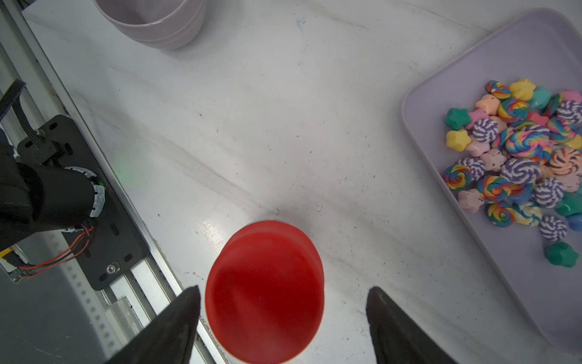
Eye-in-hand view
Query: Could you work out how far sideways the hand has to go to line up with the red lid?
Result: 0.4 in left.
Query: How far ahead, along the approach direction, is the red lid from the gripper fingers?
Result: 0.3 in.
